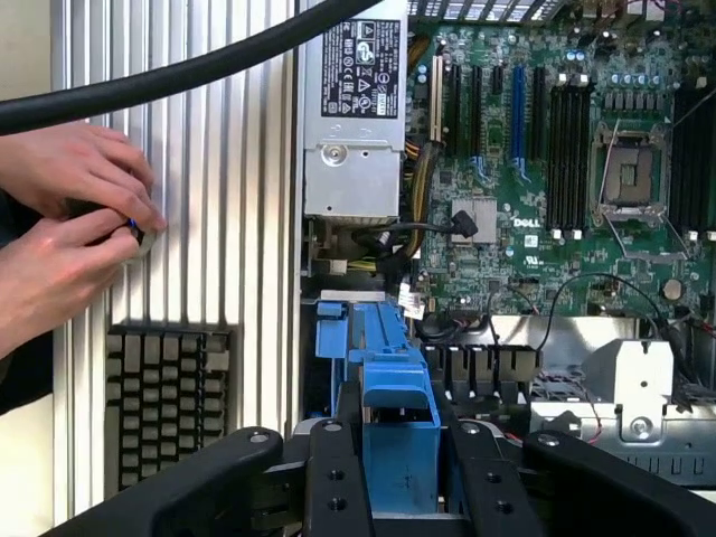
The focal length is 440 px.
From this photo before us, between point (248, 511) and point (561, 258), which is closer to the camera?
point (248, 511)

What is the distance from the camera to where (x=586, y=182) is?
1.442 feet

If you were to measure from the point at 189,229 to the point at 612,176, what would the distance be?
0.436 metres

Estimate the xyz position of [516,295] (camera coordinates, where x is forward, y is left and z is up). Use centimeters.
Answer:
(44.7, -16.1, -2.3)

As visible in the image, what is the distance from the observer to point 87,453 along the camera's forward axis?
0.468 meters

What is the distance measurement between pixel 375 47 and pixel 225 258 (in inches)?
10.50

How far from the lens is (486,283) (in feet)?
1.463

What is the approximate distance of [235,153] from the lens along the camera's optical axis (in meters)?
0.458

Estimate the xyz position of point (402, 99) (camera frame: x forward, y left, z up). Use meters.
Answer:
(0.289, -0.029, 0.115)

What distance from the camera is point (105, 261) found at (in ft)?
1.261

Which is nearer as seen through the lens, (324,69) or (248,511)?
(248,511)

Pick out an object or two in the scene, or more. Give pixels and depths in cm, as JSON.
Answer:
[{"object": "black keyboard", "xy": [169, 404], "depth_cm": 43.3}]

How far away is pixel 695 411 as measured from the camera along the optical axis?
0.369m

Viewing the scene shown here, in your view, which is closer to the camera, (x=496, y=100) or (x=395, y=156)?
(x=395, y=156)

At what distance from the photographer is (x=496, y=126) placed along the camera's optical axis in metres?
0.437

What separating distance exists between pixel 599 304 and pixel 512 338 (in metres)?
0.090

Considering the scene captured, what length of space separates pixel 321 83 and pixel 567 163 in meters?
0.279

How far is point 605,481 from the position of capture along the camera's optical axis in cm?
8.8
